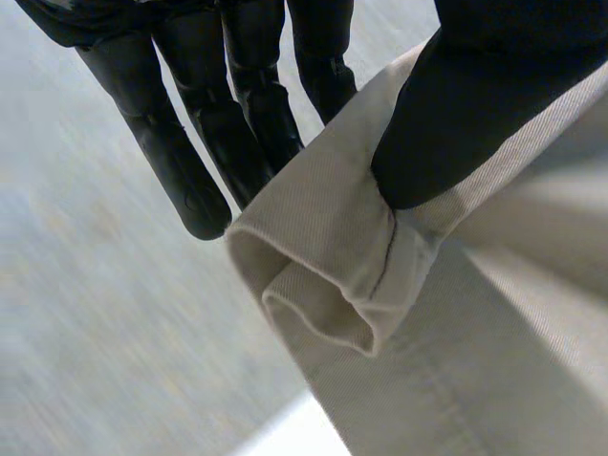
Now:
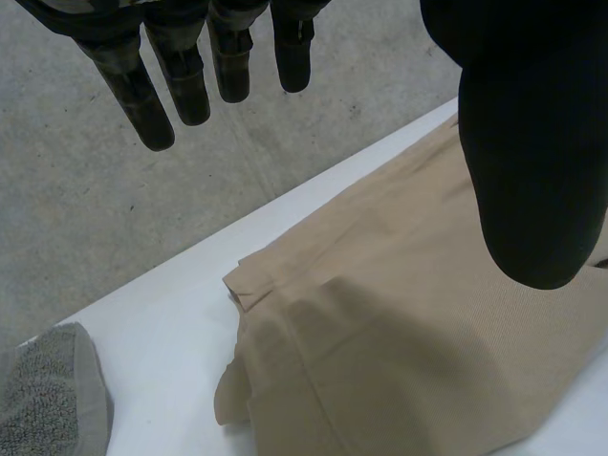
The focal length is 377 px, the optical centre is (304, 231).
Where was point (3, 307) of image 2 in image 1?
out of view
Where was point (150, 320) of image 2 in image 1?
out of view
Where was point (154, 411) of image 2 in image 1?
out of view
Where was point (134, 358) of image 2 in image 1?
out of view
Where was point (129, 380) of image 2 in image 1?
out of view
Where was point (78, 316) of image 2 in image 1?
out of view
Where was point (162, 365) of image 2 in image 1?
out of view
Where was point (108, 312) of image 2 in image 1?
out of view
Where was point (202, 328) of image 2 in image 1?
out of view
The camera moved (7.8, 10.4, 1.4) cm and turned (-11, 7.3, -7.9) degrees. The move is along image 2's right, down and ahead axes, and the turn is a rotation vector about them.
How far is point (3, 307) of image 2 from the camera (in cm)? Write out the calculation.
Match in image 1: out of view, so can't triangulate
Estimated depth ≈ 53.9 cm
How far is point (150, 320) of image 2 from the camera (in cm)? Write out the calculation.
Match in image 1: out of view, so can't triangulate
Estimated depth ≈ 39.7 cm
